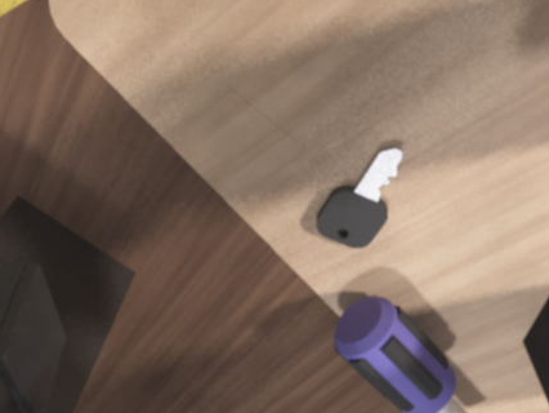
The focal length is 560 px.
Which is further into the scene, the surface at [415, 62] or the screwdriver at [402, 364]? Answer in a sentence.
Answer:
Between the surface at [415, 62] and the screwdriver at [402, 364], the greater distance from the camera belongs to the screwdriver at [402, 364].
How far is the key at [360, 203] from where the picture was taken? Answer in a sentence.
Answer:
The camera is separated from the key at [360, 203] by 0.181 m.
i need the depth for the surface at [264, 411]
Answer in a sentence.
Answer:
The camera sees the surface at [264, 411] at a depth of 0.256 m.
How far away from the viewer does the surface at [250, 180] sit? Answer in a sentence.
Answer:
The surface at [250, 180] lies at roughly 0.185 m from the camera.
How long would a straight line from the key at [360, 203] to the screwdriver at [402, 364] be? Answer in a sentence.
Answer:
The screwdriver at [402, 364] lies at a distance from the key at [360, 203] of about 0.057 m.
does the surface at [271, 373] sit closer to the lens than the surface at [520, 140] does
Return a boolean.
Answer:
False
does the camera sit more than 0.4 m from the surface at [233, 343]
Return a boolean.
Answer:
False
